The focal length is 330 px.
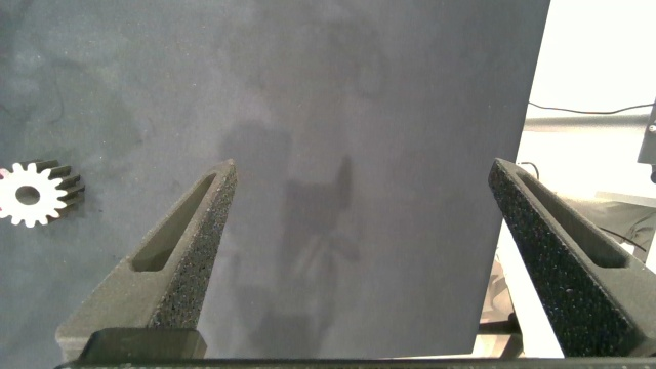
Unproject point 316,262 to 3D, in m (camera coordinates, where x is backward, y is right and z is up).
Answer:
(-0.354, -0.017, -0.083)

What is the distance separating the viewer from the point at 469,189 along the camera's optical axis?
382 millimetres

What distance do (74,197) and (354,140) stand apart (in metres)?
0.253

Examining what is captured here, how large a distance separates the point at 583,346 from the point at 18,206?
0.346m

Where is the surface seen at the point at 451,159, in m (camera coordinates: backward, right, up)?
(-0.370, 0.132, 0.029)

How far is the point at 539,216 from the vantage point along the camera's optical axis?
3.65 inches

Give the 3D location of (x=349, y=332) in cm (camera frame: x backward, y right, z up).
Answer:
(-37.9, 1.9, -16.8)

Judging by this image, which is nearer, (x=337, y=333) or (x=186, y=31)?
(x=186, y=31)

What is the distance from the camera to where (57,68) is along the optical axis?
268 mm

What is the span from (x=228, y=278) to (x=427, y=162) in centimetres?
24.2

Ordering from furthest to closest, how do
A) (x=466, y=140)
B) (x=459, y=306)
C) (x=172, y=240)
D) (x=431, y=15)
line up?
(x=459, y=306), (x=466, y=140), (x=431, y=15), (x=172, y=240)

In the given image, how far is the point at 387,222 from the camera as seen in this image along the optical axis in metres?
0.366

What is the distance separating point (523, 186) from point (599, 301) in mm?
41

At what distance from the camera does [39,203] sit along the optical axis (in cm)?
25.5

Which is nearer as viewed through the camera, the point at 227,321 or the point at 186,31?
the point at 186,31

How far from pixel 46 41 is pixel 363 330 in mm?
404

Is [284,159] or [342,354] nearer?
[284,159]

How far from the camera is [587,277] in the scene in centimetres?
7.4

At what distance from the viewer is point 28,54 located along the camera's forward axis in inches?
10.32

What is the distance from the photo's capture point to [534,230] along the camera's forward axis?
0.095m

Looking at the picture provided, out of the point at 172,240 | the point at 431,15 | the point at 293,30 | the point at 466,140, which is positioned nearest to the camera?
the point at 172,240

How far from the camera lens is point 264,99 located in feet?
1.022

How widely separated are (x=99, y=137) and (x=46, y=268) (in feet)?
0.413
